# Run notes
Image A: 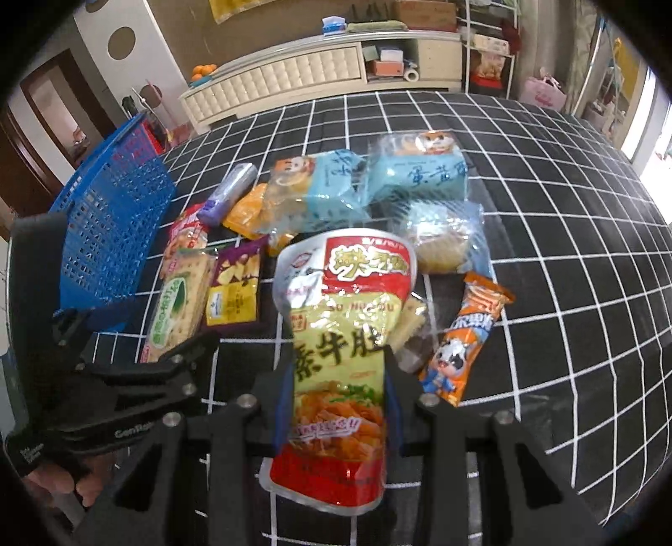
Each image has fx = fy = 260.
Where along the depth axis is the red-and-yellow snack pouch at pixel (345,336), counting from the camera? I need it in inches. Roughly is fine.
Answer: 4 in or so.
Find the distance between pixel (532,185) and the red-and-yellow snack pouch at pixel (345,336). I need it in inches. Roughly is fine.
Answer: I get 10 in.
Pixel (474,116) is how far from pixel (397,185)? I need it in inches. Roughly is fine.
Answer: About 10 in.
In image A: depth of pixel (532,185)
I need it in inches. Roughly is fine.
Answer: The camera is 8 in from pixel (532,185).
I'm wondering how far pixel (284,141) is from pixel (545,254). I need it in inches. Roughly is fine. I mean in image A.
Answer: Estimated: 13 in.
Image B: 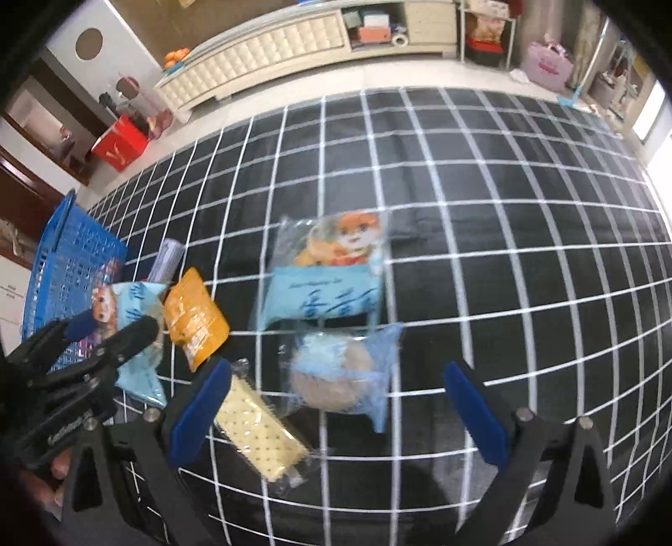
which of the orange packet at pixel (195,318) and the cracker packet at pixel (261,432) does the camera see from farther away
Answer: It would be the orange packet.
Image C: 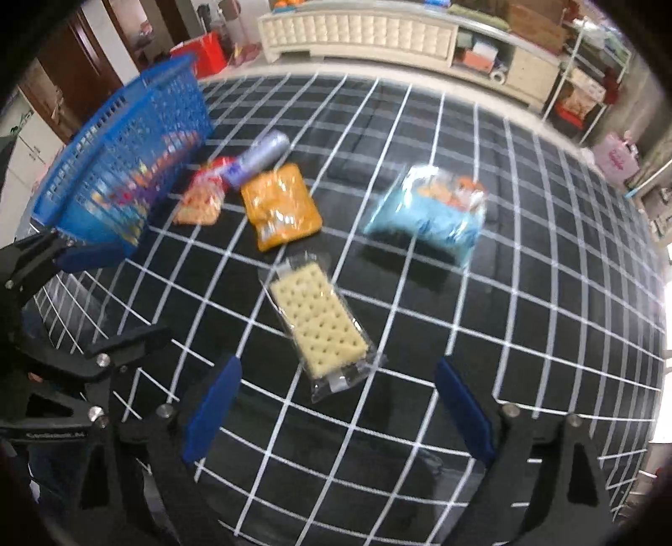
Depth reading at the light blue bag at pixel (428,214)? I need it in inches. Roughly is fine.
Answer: Approximately 7 in.
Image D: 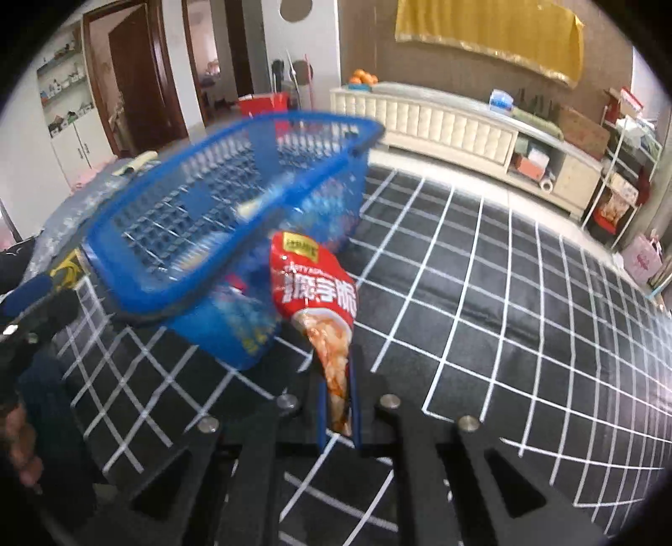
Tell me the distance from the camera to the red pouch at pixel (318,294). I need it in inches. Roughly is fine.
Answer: It's about 4 in away.
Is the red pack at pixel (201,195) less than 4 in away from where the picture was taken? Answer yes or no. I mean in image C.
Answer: No.
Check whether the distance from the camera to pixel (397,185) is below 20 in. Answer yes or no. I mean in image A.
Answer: Yes.
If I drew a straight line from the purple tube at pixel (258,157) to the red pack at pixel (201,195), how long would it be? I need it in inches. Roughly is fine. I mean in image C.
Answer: 3 in
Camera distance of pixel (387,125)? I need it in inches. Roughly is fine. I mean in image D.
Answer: Estimated at 50 in.
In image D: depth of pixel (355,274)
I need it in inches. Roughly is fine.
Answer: That's 9 in.
